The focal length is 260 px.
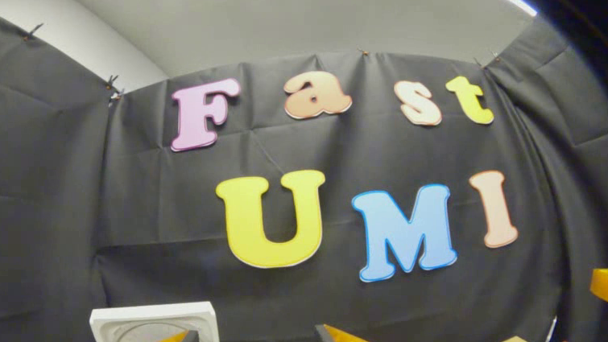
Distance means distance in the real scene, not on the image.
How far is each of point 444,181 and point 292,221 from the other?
0.595 meters

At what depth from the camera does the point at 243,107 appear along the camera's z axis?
990 mm

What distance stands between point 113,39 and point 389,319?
9.364 ft

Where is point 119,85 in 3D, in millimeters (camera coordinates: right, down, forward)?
(-981, -613, 1110)

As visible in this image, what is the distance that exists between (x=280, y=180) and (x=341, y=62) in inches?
27.41

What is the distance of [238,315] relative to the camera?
687 millimetres

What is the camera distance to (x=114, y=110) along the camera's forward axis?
0.982 metres

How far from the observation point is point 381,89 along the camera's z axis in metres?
1.016

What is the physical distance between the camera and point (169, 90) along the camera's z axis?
103.0 cm

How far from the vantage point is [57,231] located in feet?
1.770

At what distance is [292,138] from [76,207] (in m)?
0.865

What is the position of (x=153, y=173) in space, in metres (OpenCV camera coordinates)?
(-0.572, -0.008, 0.868)

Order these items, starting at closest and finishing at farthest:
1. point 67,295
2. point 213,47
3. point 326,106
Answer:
point 67,295
point 326,106
point 213,47

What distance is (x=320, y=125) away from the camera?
948 millimetres

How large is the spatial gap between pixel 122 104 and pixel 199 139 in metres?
0.540

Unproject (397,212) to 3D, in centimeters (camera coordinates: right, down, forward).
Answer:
(32.0, 14.6, 82.0)

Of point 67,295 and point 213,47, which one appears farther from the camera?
point 213,47

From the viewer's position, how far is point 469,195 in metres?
0.852

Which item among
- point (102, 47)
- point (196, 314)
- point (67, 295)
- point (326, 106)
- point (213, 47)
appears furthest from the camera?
point (213, 47)

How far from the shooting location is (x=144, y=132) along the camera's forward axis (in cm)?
94.0

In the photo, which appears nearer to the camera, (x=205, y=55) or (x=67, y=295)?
(x=67, y=295)

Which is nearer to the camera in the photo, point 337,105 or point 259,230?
point 259,230

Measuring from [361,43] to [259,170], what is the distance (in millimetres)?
2065
